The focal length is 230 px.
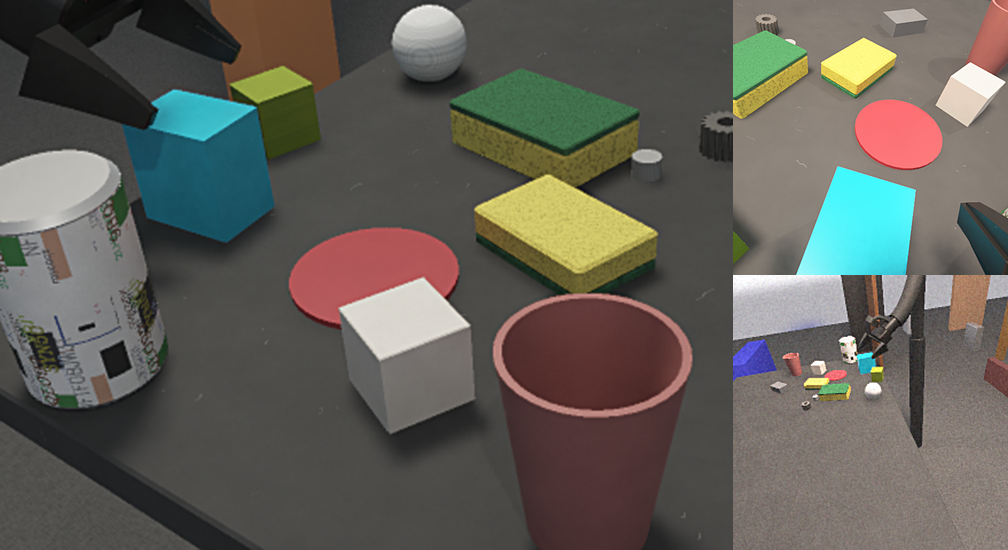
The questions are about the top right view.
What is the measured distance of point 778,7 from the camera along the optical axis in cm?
39.2

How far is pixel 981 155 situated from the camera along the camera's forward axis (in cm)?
25.8

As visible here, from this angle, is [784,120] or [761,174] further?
[784,120]

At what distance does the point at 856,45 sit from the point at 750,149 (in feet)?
0.62

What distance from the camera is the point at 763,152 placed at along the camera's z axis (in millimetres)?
213

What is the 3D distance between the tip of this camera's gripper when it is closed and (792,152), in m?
0.13

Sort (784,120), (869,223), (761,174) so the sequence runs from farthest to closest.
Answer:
(784,120) > (761,174) > (869,223)

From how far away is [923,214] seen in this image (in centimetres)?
20.4

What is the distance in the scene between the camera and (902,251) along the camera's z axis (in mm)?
115

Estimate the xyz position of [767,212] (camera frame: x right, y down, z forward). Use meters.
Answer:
(-0.082, 0.060, 0.181)

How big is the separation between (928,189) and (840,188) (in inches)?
4.59

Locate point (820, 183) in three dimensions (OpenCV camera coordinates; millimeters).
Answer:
(-45, 40, 205)

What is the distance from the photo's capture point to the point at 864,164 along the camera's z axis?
22.5 cm

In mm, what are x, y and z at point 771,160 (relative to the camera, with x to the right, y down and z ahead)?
(-91, 21, 210)

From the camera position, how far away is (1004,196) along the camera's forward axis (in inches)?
9.05

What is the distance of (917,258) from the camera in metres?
0.18

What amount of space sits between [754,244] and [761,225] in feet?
0.05

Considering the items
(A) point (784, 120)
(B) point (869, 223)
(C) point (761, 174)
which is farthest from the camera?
(A) point (784, 120)

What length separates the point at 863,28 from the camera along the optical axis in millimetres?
392

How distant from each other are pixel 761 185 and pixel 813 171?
4.5cm

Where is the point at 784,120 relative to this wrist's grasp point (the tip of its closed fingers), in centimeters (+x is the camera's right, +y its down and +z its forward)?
(-8.0, -5.3, 13.5)

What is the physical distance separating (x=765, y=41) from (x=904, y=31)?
0.739 ft

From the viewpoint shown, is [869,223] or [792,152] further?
[792,152]

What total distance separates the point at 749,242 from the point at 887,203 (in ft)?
0.37
